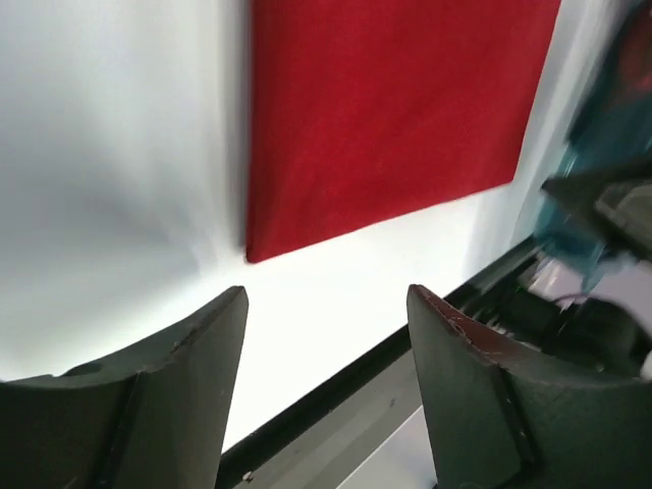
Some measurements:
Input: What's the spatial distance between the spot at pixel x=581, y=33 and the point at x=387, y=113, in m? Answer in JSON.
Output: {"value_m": 0.270}
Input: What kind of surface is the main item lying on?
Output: a smooth white surface
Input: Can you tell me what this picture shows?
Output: A close view from a gripper, with its two dark fingers at the bottom, shows a piece of red fabric on a white surface with blurry clutter off to the right.
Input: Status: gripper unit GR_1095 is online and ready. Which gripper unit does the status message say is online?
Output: The status message says gripper unit GR_1095 is online.
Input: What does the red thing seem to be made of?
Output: It seems to be made of fabric.
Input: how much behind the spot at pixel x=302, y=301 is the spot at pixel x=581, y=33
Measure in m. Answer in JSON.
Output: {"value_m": 0.125}
